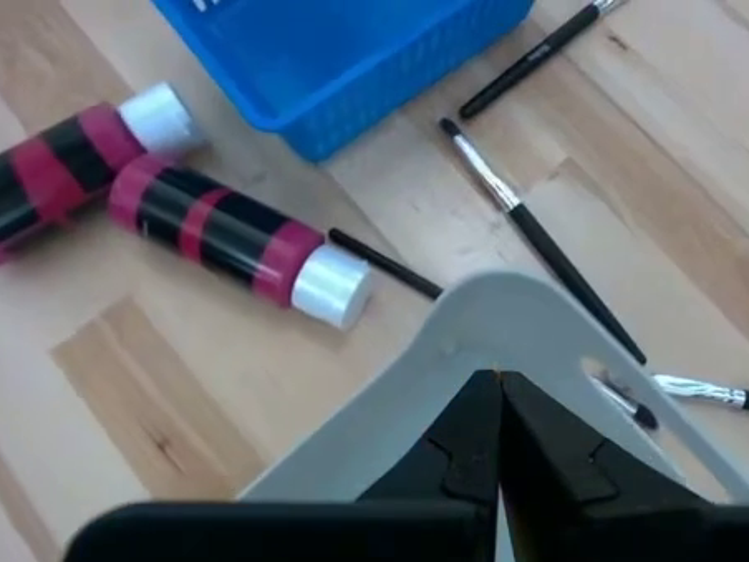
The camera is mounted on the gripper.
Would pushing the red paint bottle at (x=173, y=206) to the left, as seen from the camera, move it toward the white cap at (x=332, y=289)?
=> No.
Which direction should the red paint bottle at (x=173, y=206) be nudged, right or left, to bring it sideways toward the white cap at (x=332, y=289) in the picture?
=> Right.
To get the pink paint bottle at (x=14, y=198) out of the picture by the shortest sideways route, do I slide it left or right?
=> Left.
